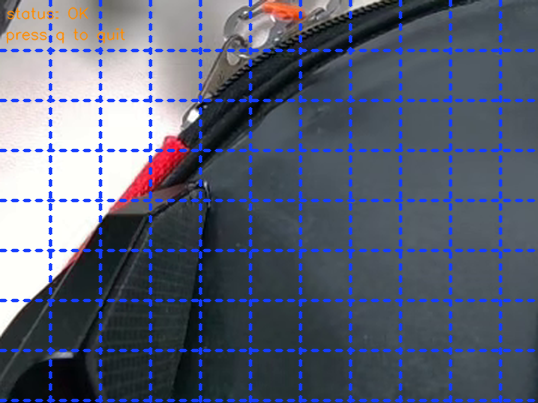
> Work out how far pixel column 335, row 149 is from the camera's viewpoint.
0.108 metres.
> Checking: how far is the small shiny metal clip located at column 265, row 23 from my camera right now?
0.127 metres.
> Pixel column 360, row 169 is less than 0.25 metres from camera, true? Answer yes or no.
Yes.
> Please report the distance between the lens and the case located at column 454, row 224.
0.101 metres.
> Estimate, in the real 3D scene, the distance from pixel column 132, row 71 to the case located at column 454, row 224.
0.088 metres.
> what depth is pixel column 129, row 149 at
0.135 metres.
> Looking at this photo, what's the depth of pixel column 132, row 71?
0.144 metres.
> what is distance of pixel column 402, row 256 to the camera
0.100 metres.
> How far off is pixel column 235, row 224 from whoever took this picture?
0.105 metres.
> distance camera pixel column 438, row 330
0.094 metres.
